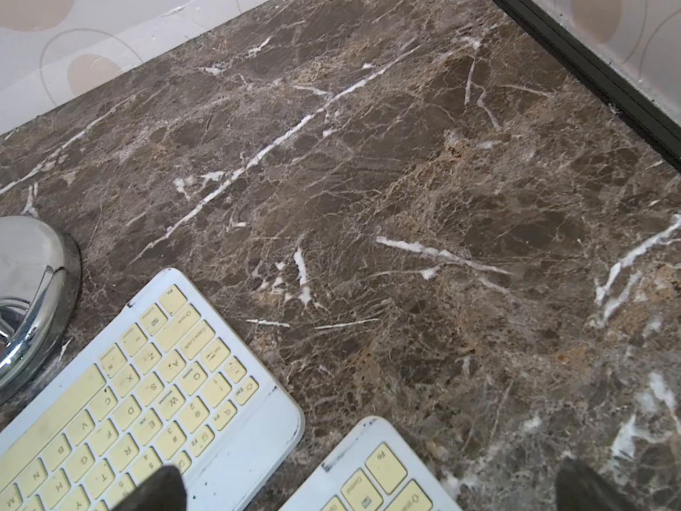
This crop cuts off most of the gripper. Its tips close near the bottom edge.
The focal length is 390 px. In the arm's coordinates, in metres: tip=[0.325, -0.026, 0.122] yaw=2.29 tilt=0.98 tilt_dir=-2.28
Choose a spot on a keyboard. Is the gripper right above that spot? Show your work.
Keyboard: at (168, 393)
Spot straight below the gripper: (416, 488)
Gap right in the picture ≈ -0.145 m
Gap up in the picture ≈ 0.045 m
Picture right, in the arm's axes = (cos(yaw), sin(yaw)) = (cos(2.29), sin(2.29)) = (-0.659, 0.752)
Picture up, in the arm's axes = (-sin(yaw), cos(yaw)) = (-0.752, -0.659)
Move = gap right × picture right + gap up × picture up = -0.145 × (-0.659, 0.752) + 0.045 × (-0.752, -0.659) = (0.062, -0.139) m
Target = tip + move = (0.325, -0.026) + (0.062, -0.139) = (0.387, -0.165) m
Distance to move = √(0.062² + (-0.139)²) = 0.152 m
Lined up (within 0.02 m)? 0.152 ≥ 0.02, so no
